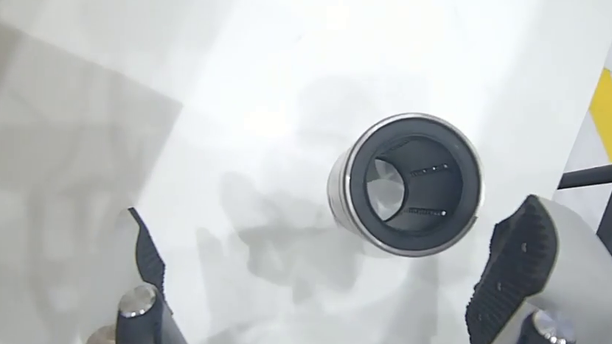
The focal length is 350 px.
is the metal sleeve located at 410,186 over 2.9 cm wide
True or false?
true
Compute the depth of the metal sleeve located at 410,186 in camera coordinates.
around 17.9 cm
